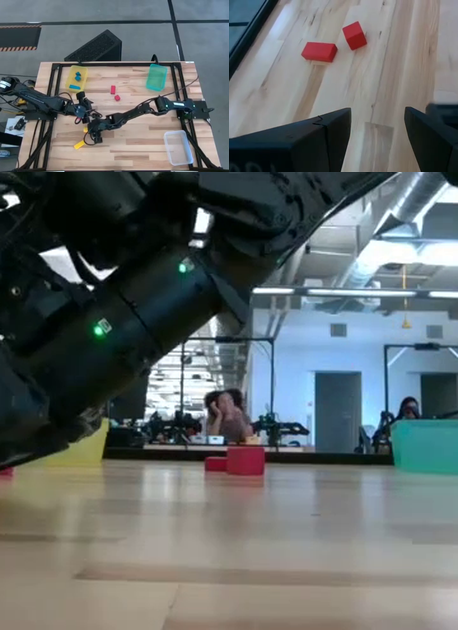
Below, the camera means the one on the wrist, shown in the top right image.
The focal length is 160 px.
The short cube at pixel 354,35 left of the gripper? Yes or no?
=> Yes
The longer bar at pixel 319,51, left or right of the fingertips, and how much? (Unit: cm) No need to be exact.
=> The left/right gap between the gripper fingers and the longer bar at pixel 319,51 measures 9 centimetres left.
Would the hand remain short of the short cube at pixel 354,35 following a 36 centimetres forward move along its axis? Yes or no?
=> No
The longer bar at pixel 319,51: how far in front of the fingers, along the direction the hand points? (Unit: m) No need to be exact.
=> Measured along the approach axis, the fingertips are short of the longer bar at pixel 319,51 by 0.18 metres.
